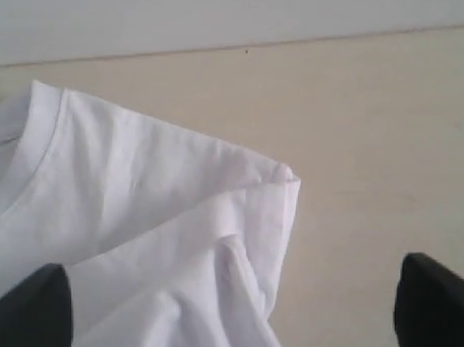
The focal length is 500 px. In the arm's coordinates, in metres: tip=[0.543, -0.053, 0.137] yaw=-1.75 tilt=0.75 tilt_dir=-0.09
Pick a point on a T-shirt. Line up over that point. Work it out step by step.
T-shirt: pixel (165, 219)
Where the gripper would land: (252, 331)
Offset right in the picture ≈ -0.047 m
Offset up in the picture ≈ 0.060 m
Picture right, in the arm's axes = (cos(yaw), sin(yaw)) = (cos(-1.75), sin(-1.75)) = (-0.178, -0.984)
Picture up, in the arm's axes = (-sin(yaw), cos(yaw)) = (0.984, -0.178)
Move = offset right · picture right + offset up · picture up = -0.047 · (-0.178, -0.984) + 0.060 · (0.984, -0.178) = (0.067, 0.036) m
Goal = tip + move = (0.543, -0.053) + (0.067, 0.036) = (0.610, -0.017) m
Length of the move = √(0.067² + 0.036²) = 0.076 m
Lined up already (within 0.02 m)? 0.076 ≥ 0.02, so no
